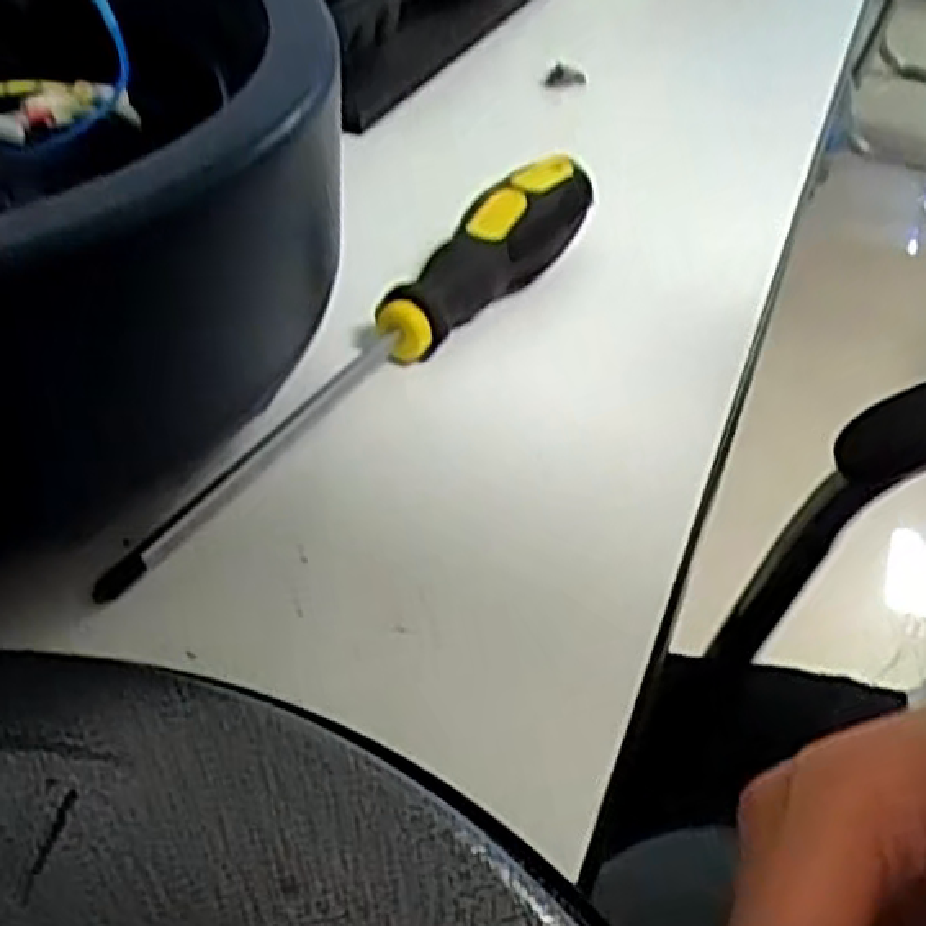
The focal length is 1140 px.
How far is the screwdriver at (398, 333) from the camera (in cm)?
31.9
